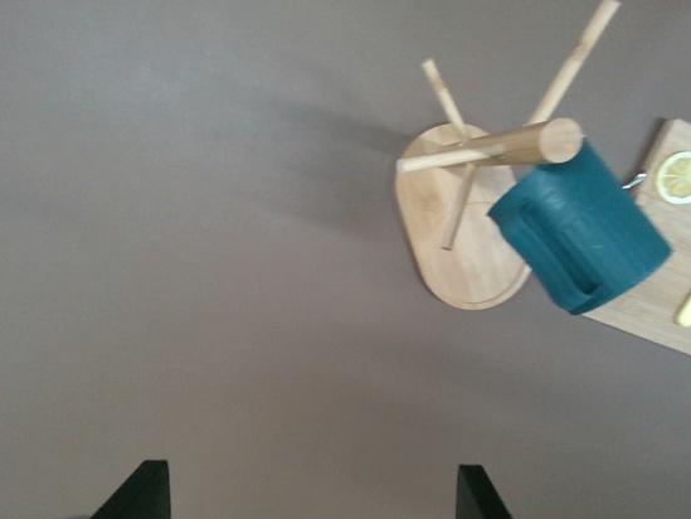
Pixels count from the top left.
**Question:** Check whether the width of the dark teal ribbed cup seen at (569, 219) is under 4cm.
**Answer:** No.

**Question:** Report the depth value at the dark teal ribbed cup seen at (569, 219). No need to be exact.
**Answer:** 31cm, roughly.

